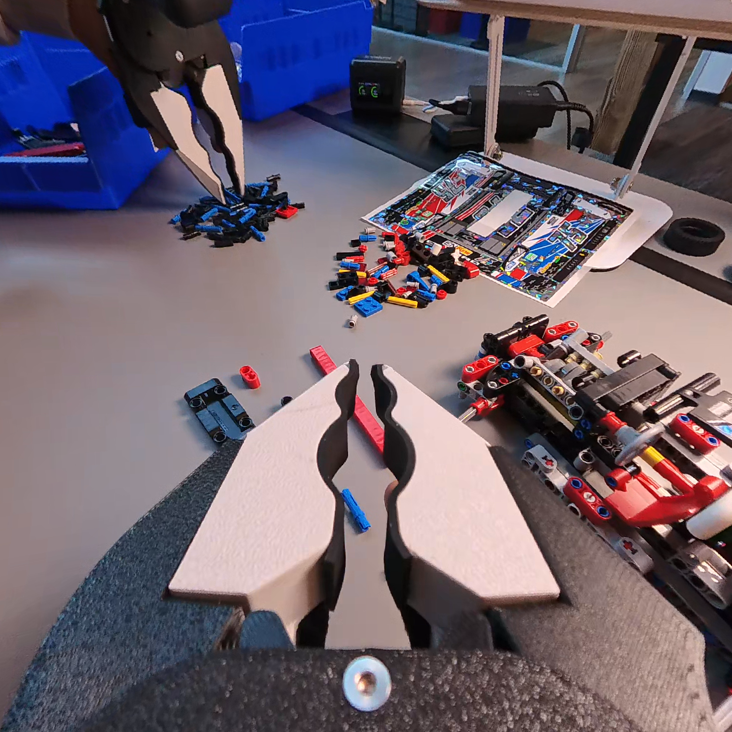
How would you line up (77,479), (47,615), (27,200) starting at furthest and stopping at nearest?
1. (27,200)
2. (77,479)
3. (47,615)

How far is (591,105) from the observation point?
2.870 m

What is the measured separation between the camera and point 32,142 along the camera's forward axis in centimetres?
52.3

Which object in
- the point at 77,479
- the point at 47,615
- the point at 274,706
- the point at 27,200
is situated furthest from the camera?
the point at 27,200

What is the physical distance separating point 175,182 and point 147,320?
9.64 inches

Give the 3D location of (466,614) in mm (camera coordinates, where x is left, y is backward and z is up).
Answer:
(-15, -57, -38)

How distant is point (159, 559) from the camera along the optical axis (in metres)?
0.066

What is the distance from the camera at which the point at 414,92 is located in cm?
307.5

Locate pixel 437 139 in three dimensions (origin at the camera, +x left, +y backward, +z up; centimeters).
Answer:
(-9.3, -54.6, 28.6)

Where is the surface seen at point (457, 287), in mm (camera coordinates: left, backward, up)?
(-74, -326, 60)

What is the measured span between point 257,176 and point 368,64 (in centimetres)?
25.9

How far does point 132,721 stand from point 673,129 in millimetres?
3449

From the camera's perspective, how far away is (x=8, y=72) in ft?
1.725

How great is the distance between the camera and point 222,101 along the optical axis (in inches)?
14.68

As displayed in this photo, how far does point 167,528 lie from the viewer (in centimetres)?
7.2

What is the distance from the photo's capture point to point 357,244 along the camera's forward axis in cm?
37.6

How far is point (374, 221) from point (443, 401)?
0.748 feet

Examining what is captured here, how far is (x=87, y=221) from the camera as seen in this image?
41.5 cm

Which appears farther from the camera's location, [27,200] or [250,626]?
[27,200]

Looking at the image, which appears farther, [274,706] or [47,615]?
[47,615]

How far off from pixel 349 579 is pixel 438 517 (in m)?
0.125

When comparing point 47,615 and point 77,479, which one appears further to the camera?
point 77,479

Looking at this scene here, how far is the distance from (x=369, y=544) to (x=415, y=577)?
0.423 ft
